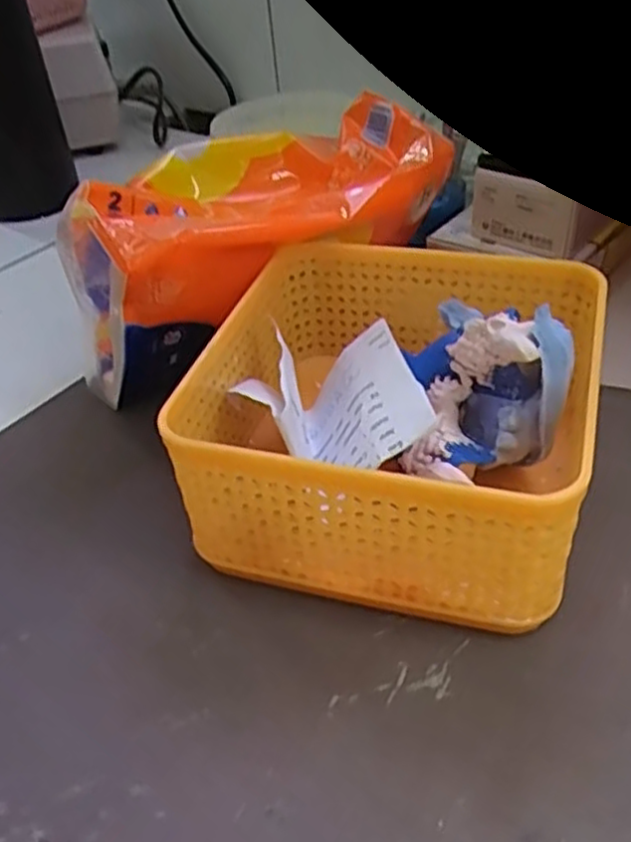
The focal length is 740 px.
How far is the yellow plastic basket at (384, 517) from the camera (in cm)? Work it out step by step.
Opposite edges: (155, 424), (598, 424)
Physical span ~ 16.2 cm
Span in pixels = 598 - 155 = 443 px
Depth = focal length * physical span / span in pixels = 740 * 16.2 / 443 = 27.1 cm
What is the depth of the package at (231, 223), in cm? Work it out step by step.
Opposite edges: (73, 293), (454, 155)
Physical span ~ 17.7 cm
Span in pixels = sqrt((454 - 73)**2 + (293 - 155)**2) = 405 px
Depth = focal length * physical span / span in pixels = 740 * 17.7 / 405 = 32.3 cm
